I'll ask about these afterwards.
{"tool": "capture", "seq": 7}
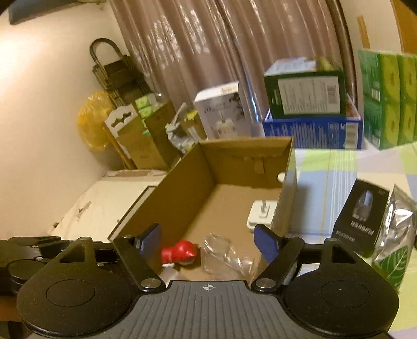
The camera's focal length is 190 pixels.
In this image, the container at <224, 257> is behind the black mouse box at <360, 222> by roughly 96 millimetres.
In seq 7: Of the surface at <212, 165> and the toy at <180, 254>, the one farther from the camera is the surface at <212, 165>.
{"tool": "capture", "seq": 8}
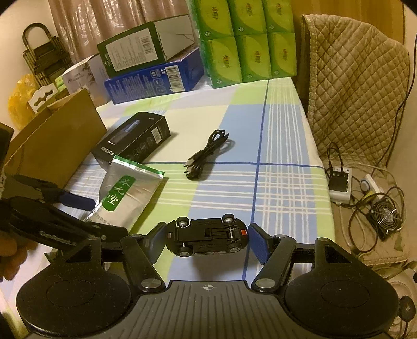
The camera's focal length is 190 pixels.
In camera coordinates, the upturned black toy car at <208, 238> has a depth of 131 millimetres.
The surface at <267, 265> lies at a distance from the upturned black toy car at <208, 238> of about 68 millimetres.
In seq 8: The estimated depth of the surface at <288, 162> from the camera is 250 millimetres.
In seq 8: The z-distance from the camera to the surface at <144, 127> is 304 millimetres.
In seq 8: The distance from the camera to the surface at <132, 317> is 40 millimetres.
